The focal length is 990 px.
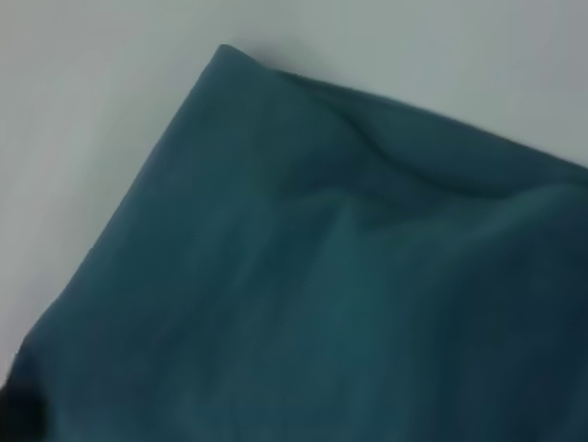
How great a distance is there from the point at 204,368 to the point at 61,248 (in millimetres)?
164

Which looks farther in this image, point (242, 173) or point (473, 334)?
point (242, 173)

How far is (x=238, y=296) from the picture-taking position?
15.72 inches

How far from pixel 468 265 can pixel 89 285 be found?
199mm

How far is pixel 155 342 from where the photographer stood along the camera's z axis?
0.42m

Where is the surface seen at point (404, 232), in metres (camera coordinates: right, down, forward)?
(0.040, 0.004, 0.354)

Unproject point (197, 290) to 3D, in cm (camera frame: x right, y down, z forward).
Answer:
(-4.0, 2.9, 41.5)

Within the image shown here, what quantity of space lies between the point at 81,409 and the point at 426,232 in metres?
0.18

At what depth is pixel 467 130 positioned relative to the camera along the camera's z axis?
0.38 metres

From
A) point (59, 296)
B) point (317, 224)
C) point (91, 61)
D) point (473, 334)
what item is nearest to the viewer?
point (473, 334)

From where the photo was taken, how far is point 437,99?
0.40 m

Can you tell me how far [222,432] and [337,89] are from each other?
0.15 metres

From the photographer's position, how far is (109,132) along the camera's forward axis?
53.5 centimetres

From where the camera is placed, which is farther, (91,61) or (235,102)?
(91,61)

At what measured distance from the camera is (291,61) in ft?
1.52

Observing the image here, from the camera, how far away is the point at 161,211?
45.1 centimetres

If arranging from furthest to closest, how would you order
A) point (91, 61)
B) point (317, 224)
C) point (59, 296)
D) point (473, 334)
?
point (91, 61)
point (59, 296)
point (317, 224)
point (473, 334)

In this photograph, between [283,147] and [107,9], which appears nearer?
[283,147]

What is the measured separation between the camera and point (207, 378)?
15.44 inches

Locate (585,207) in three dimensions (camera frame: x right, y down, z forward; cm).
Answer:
(9.6, -0.4, 32.7)

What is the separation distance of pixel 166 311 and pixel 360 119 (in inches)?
4.52

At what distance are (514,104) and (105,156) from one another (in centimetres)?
24.0

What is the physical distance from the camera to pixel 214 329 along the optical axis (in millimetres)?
401
